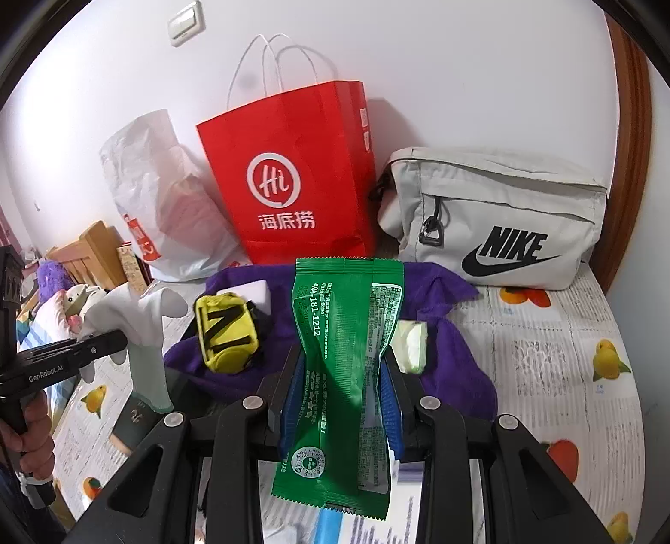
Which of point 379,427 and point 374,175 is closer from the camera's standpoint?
point 379,427

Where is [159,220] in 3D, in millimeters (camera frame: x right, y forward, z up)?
(-283, 354, 86)

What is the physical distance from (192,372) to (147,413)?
0.10m

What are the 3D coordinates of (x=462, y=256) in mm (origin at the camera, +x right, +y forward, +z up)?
(163, 311, 21)

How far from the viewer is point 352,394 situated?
0.326 feet

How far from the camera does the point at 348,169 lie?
31.2 cm

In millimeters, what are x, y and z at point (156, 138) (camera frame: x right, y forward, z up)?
(-281, 306, 213)

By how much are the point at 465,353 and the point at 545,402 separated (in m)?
0.11

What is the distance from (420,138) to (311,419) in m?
0.41

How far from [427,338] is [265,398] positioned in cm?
20.6

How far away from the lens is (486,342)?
10.46 inches

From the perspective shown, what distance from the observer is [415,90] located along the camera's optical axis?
323 mm

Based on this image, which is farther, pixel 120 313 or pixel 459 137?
pixel 459 137

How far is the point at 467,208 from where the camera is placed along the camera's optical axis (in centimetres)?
28.5

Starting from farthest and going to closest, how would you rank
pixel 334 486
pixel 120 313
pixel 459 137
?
pixel 459 137 → pixel 120 313 → pixel 334 486

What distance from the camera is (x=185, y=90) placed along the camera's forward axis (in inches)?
15.11

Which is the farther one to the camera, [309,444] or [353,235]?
[353,235]

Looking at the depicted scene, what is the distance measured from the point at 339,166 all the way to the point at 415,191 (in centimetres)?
10.1

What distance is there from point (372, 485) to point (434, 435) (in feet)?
0.16

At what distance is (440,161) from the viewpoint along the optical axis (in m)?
0.28

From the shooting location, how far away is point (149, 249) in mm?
395

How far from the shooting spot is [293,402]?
8.2cm

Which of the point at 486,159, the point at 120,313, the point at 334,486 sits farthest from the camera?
the point at 486,159
